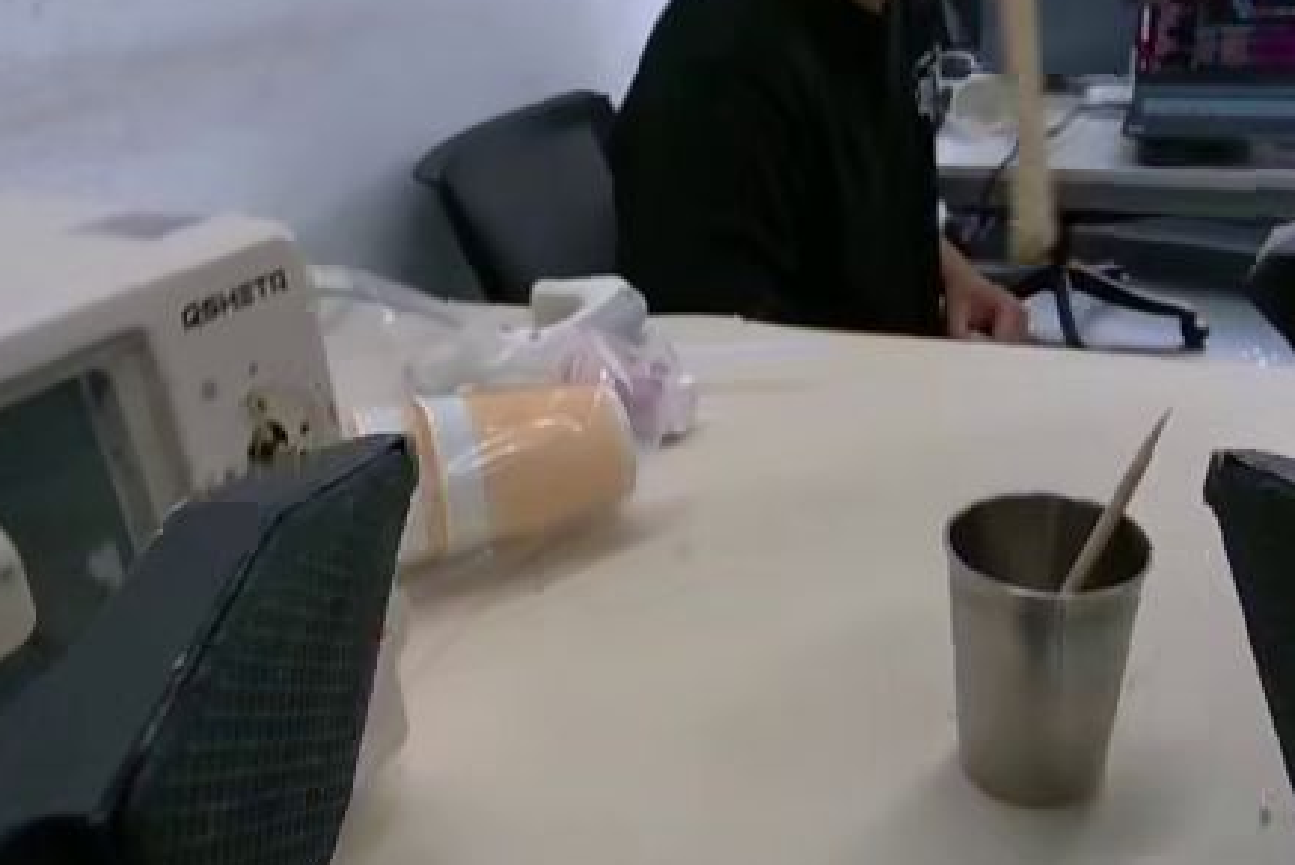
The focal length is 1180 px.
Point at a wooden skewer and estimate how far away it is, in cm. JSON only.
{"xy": [1073, 584], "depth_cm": 36.6}
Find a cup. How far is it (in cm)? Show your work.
Pixel: (1041, 652)
Opposite edges: (1048, 497), (1048, 804)
Span in pixels = 804 - 497 = 307 px
Actual span: about 9.6 cm
Depth = focal length * actual span / span in pixels = 1180 * 9.6 / 307 = 36.9 cm
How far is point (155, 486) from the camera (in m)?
0.273
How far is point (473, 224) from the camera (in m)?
0.976
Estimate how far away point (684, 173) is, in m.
0.931
